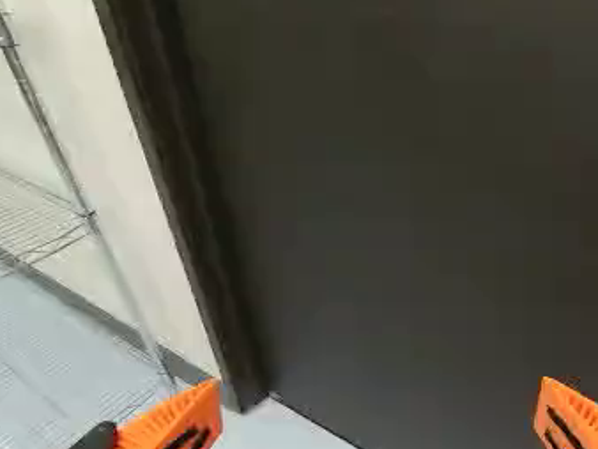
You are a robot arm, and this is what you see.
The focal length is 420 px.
Which is farther away in this picture, pixel x=457, y=347 or pixel x=122, y=372?
Answer: pixel x=122, y=372
Which is farther away in this picture, pixel x=416, y=195 or pixel x=133, y=343?
Answer: pixel x=133, y=343
Which is farther away in this picture, pixel x=494, y=92 or pixel x=94, y=418?
Answer: pixel x=94, y=418
What is the depth value of pixel x=112, y=329? Roughly is fine. Spell it out.
Answer: fifty-two inches
